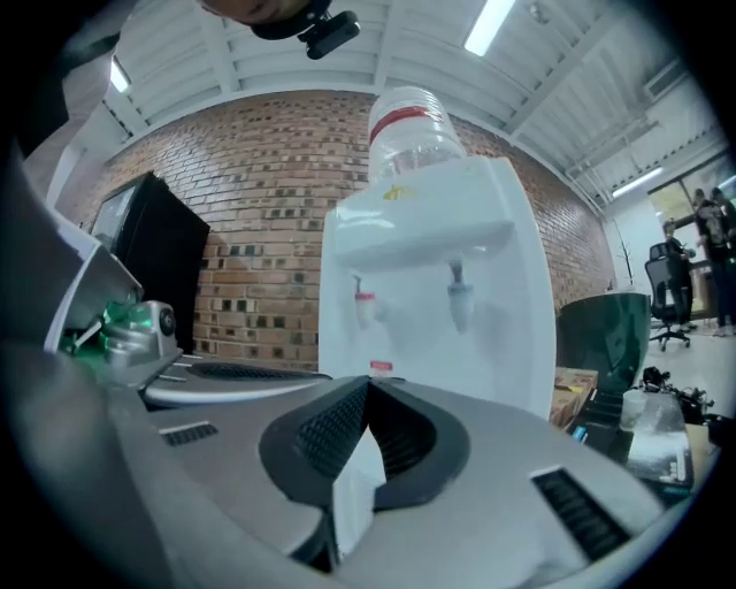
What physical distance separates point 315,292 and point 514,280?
619mm

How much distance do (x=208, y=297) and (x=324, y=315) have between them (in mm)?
682

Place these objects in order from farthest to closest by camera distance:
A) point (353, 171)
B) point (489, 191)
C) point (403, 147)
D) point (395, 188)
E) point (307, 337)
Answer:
point (353, 171) > point (307, 337) > point (403, 147) > point (395, 188) > point (489, 191)

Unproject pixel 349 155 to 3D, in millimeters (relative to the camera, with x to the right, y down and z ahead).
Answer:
(-104, -718, 792)

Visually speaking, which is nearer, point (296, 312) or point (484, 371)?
point (484, 371)

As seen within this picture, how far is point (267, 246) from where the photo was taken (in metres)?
0.650

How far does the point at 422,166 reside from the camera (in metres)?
0.271

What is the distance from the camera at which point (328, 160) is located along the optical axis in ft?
2.515

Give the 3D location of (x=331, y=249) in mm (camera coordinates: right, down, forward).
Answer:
(-57, -63, 263)

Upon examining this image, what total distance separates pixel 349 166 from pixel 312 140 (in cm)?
30.2

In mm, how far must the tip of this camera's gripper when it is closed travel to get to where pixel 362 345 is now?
138

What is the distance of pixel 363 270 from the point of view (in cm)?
25.3

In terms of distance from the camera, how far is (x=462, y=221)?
16.8 cm

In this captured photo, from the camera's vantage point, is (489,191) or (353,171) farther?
(353,171)

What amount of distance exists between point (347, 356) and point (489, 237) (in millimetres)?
240

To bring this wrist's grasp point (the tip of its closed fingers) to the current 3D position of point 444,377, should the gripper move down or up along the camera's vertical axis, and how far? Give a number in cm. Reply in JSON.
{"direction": "down", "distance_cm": 5.2}

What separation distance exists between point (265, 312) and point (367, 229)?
57.5 cm

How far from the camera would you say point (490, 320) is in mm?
164

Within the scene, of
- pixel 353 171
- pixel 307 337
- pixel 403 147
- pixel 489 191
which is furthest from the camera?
pixel 353 171

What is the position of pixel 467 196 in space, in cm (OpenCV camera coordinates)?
(11.2, -10.6, 16.7)

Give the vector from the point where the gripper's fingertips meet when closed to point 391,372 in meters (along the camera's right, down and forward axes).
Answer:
(0.038, 0.057, 0.109)

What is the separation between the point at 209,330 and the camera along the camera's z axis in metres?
0.552

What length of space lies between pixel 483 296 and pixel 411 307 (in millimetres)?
87

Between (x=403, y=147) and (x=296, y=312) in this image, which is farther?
(x=296, y=312)

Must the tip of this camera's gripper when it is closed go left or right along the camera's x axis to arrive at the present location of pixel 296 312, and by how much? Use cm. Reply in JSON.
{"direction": "left", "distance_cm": 26.9}

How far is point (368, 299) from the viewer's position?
19.6 cm

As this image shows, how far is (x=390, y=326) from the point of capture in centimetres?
22.7
